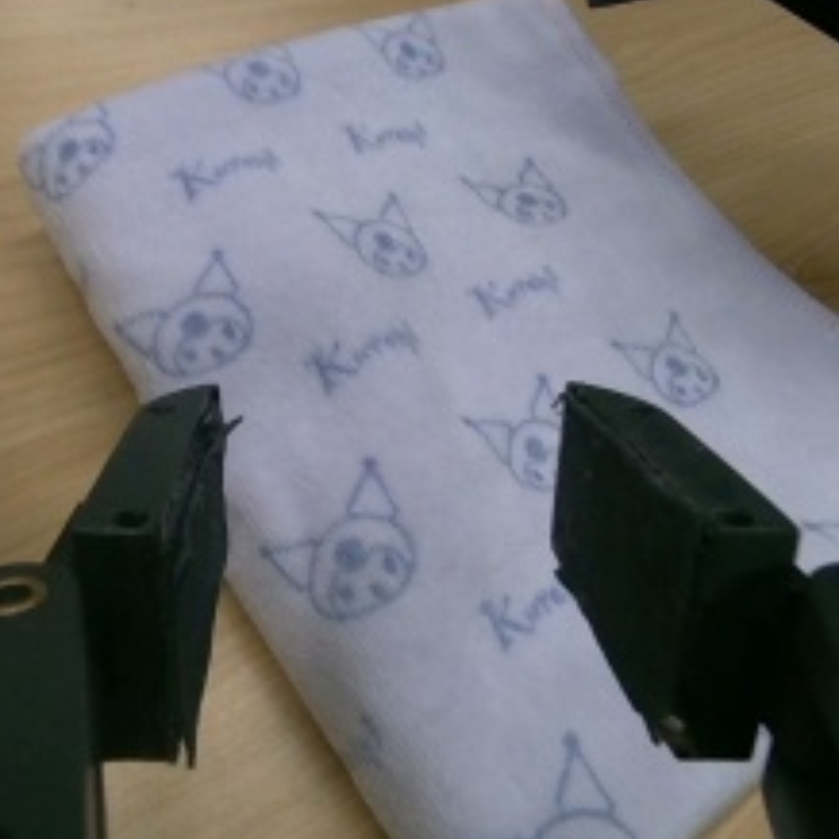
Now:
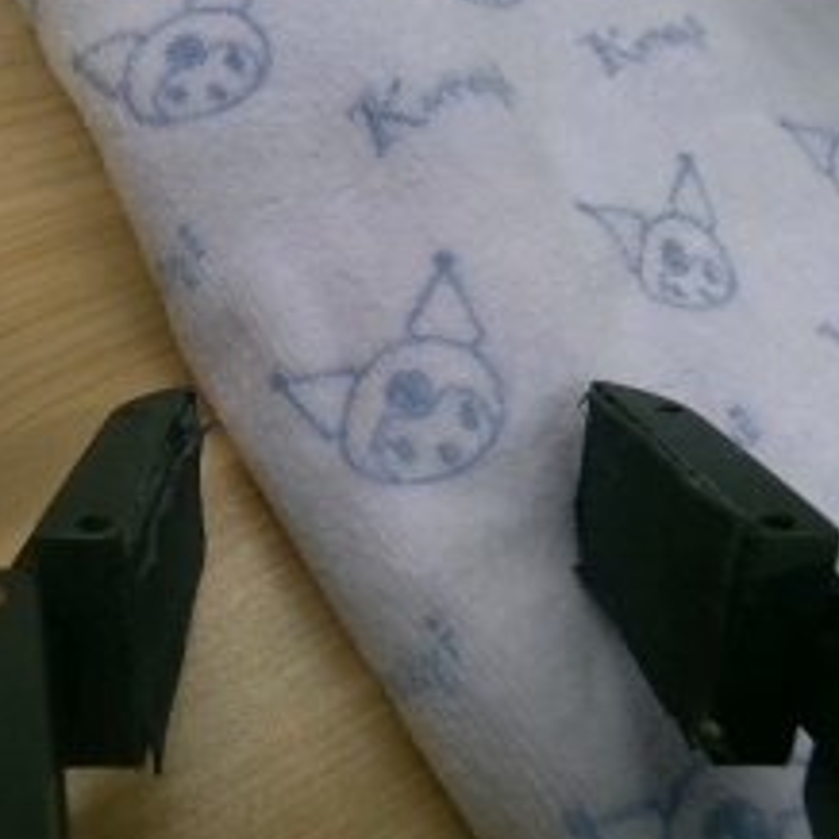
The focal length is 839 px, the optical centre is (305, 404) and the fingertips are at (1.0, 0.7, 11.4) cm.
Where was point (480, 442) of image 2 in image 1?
[398, 581]
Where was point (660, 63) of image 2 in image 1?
[524, 306]
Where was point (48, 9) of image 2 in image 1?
[95, 288]
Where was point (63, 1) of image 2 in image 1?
[107, 285]
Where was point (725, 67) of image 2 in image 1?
[572, 305]
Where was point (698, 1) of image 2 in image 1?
[553, 255]
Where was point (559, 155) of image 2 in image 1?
[451, 383]
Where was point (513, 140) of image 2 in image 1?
[418, 376]
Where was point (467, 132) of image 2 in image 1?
[385, 375]
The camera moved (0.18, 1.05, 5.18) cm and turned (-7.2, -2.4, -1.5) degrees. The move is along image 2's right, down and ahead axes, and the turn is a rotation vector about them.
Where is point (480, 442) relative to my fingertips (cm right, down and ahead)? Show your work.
Match in image 1: (398, 581)
Lens distortion: small
Without the rotation = (398, 581) rotated by (7.2, 2.4, 1.5) degrees = (428, 477)
Disparity in x = 428 − 480 = -52 px
Pixels from centre = 428 − 305 = 123 px
Depth = (focal length × move right − pixels from centre × move ahead) ÷ disparity = (839 × 0.18 − 123 × 5.18) ÷ (-52) = (151.02 − 637.14) ÷ (-52) = -486.12 ÷ (-52) = 9.3 cm
Right of the camera = (x − centre x) × depth ÷ focal length = (480 − 305) × 9.3 ÷ 839 = 1.9 cm
Down from the camera = (y − centre y) × depth ÷ focal length = (442 − 404) × 9.3 ÷ 839 = 0.4 cm
From the fingertips = (right, down, depth) − fingertips = (1.9, 0.4, 9.3) − (1.0, 0.7, 11.4) = (0.9, -0.3, -2.1) cm
Between the fingers? yes
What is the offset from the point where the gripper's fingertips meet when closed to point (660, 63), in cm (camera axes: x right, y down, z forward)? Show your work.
Match in image 1: (524, 306)
Lens distortion: small
Without the rotation = (524, 306) rotated by (7.2, 2.4, 1.5) degrees = (571, 202)
Disparity in y = 202 − 63 = 139 px
Pixels from centre = 202 − 404 = -202 px
Depth = (focal length × move down − pixels from centre × move ahead) ÷ disparity = (839 × 1.05 − (-202) × 5.18) ÷ 139 = (880.95 − (-1046.36)) ÷ 139 = 1927.31 ÷ 139 = 13.9 cm
Right of the camera = (x − centre x) × depth ÷ focal length = (660 − 305) × 13.9 ÷ 839 = 5.9 cm
Down from the camera = (y − centre y) × depth ÷ focal length = (63 − 404) × 13.9 ÷ 839 = -5.6 cm
From the fingertips = (right, down, depth) − fingertips = (5.9, -5.6, 13.9) − (1.0, 0.7, 11.4) = (4.9, -6.3, 2.5) cm
Between the fingers? no
